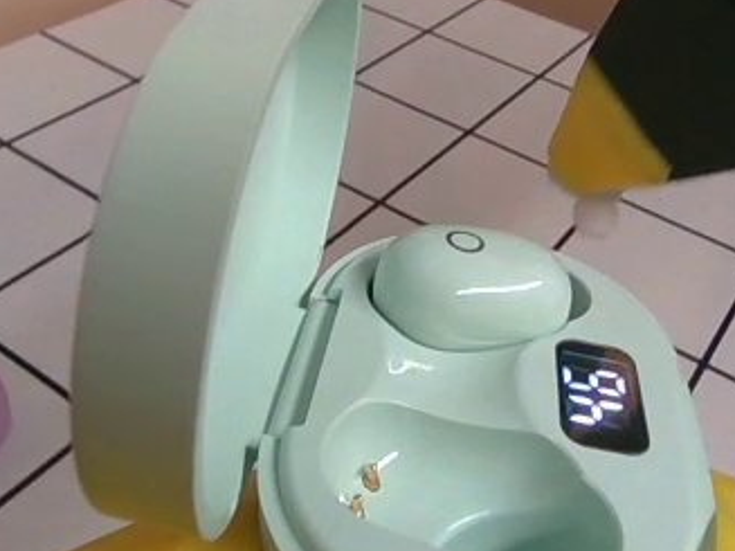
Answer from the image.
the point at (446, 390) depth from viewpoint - 85 mm
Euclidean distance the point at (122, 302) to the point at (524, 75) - 614 mm
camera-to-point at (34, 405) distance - 400 mm
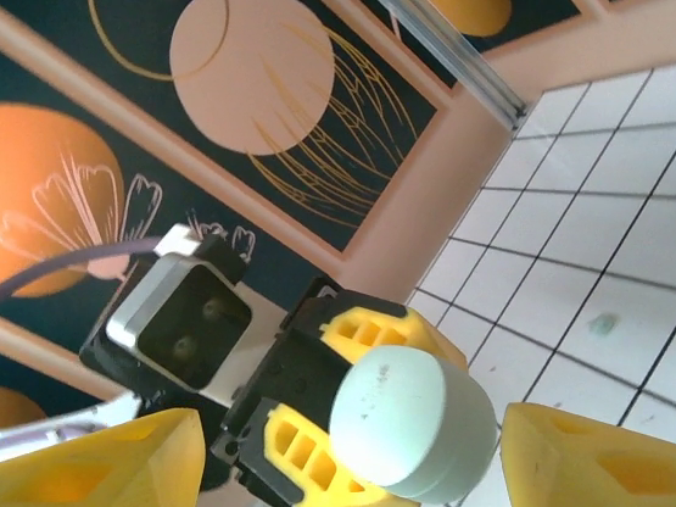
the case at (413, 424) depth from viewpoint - 125 mm
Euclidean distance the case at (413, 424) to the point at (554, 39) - 735 mm
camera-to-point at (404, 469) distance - 121 mm
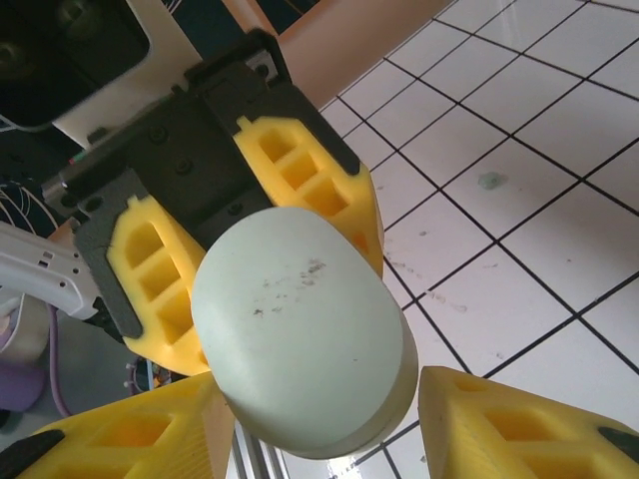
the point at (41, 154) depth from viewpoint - 212 mm
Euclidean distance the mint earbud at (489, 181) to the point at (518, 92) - 135 mm
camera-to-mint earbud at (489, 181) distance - 435 mm
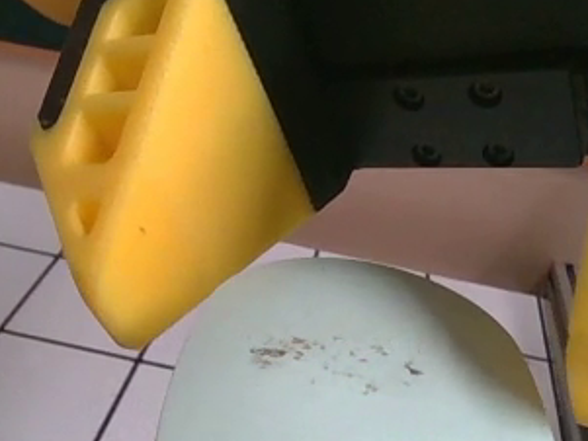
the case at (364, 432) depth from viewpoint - 68 mm
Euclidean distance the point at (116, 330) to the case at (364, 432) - 54 mm
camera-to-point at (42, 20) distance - 703 mm
